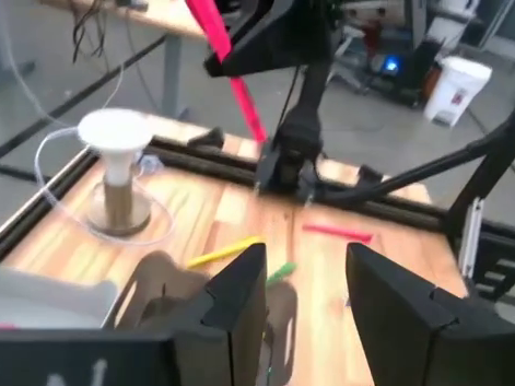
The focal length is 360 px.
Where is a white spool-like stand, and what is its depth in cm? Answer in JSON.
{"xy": [115, 132], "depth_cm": 46.9}
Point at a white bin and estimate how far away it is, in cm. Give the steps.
Pixel: (465, 77)
Edges: (446, 123), (469, 62)
Size in the image = √((469 - 446)² + (123 - 62)²) = 65 px
Actual size ≈ 64.8 cm
Distance = focal length × actual size / size in the image = 360 × 64.8 / 65 = 358.9 cm
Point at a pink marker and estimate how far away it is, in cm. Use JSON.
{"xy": [324, 229], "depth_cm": 67.4}
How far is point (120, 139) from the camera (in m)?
0.466
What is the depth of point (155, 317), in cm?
45.8
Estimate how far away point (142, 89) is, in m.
2.852
